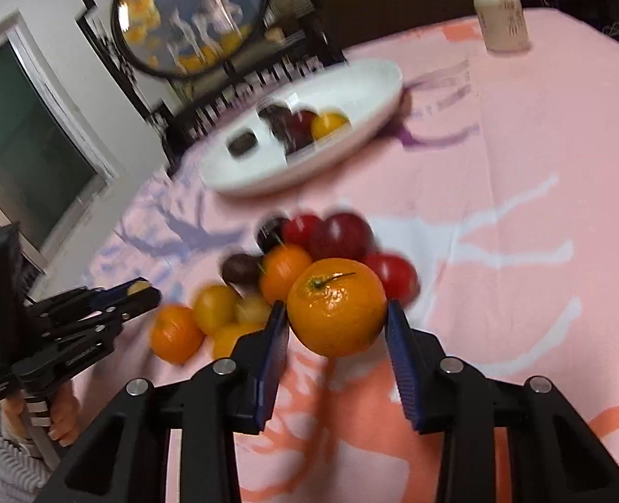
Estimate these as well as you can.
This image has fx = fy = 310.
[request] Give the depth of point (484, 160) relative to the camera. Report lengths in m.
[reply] About 0.180 m.
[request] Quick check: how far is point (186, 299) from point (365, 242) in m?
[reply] About 0.170 m.
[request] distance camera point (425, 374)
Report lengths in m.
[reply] About 0.073 m.
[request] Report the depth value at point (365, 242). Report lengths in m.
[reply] About 0.167 m.
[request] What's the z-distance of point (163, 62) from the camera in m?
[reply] About 0.442 m.
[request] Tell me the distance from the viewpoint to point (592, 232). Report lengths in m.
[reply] About 0.107 m.
